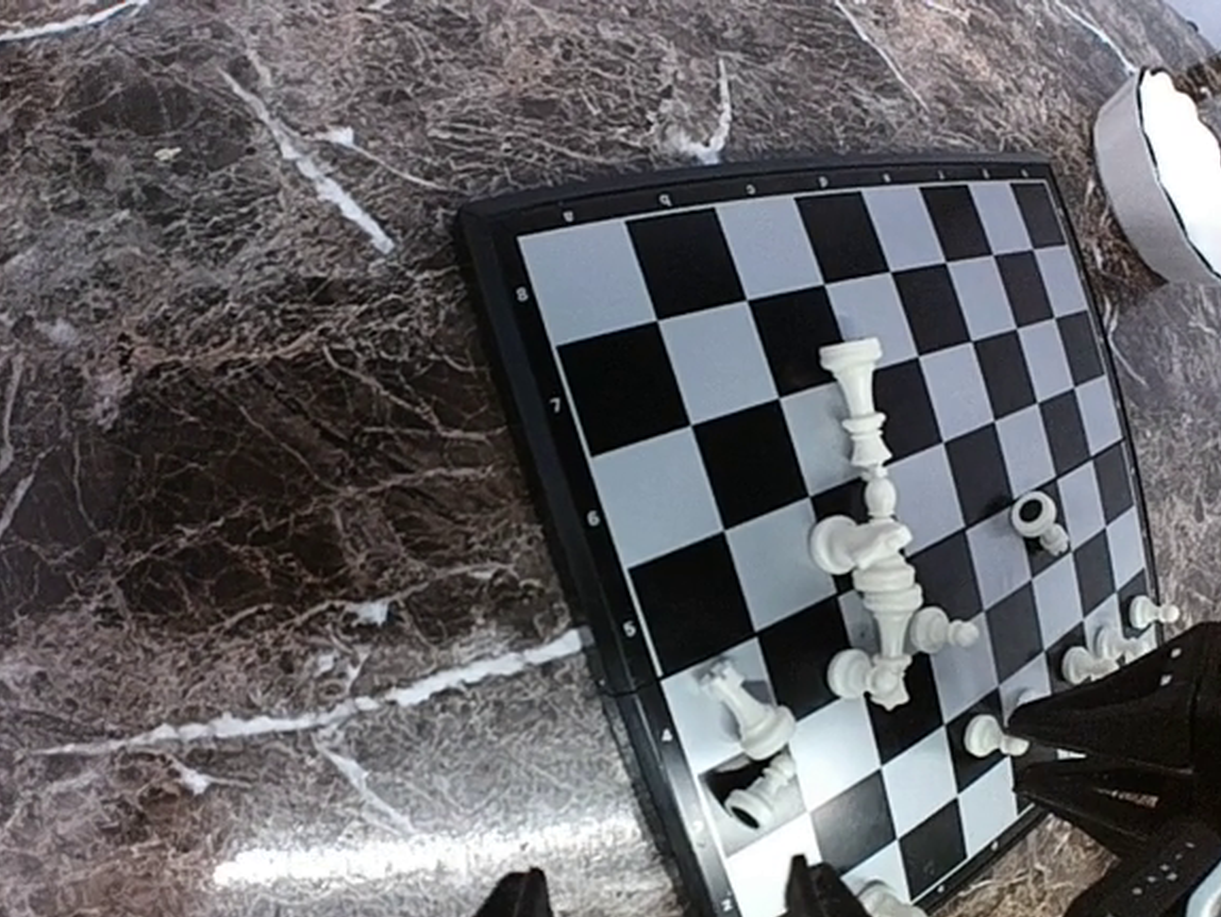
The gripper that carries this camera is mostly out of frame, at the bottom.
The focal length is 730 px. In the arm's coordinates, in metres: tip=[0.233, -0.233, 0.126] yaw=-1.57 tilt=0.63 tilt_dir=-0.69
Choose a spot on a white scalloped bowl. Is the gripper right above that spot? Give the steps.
White scalloped bowl: at (1145, 132)
Going straight down, the gripper lands at: (494, 726)
Error right in the image ≈ 0.315 m
Error up in the image ≈ 0.260 m
Image right, in the arm's axes = (cos(yaw), sin(yaw)) = (cos(-1.57), sin(-1.57)) = (0.001, -1.000)
Image up, in the arm's axes = (-sin(yaw), cos(yaw)) = (1.000, 0.001)
Move = error right × image right + error up × image up = 0.315 × (0.001, -1.000) + 0.260 × (1.000, 0.001) = (0.260, -0.315) m
Goal = tip + move = (0.233, -0.233) + (0.260, -0.315) = (0.493, -0.548) m
Distance to move = √(0.260² + (-0.315)²) = 0.408 m
Lined up (within 0.02 m)? 0.408 ≥ 0.02, so no
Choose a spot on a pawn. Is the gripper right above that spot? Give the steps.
Pawn: at (766, 728)
Going straight down, the gripper lands at: (494, 726)
Error right in the image ≈ 0.070 m
Error up in the image ≈ -0.001 m
Image right, in the arm's axes = (cos(yaw), sin(yaw)) = (cos(-1.57), sin(-1.57)) = (0.001, -1.000)
Image up, in the arm's axes = (-sin(yaw), cos(yaw)) = (1.000, 0.001)
Move = error right × image right + error up × image up = 0.070 × (0.001, -1.000) + (-0.001) × (1.000, 0.001) = (-0.001, -0.070) m
Goal = tip + move = (0.233, -0.233) + (-0.001, -0.070) = (0.232, -0.303) m
Distance to move = √((-0.001)² + (-0.070)²) = 0.070 m
Lined up (within 0.02 m)? 0.070 ≥ 0.02, so no
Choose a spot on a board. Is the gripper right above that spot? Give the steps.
Board: at (662, 307)
Going straight down, the gripper lands at: (494, 726)
Error right in the image ≈ 0.046 m
Error up in the image ≈ 0.119 m
Image right, in the arm's axes = (cos(yaw), sin(yaw)) = (cos(-1.57), sin(-1.57)) = (0.001, -1.000)
Image up, in the arm's axes = (-sin(yaw), cos(yaw)) = (1.000, 0.001)
Move = error right × image right + error up × image up = 0.046 × (0.001, -1.000) + 0.119 × (1.000, 0.001) = (0.119, -0.046) m
Goal = tip + move = (0.233, -0.233) + (0.119, -0.046) = (0.352, -0.279) m
Distance to move = √(0.119² + (-0.046)²) = 0.128 m
Lined up (within 0.02 m)? 0.128 ≥ 0.02, so no
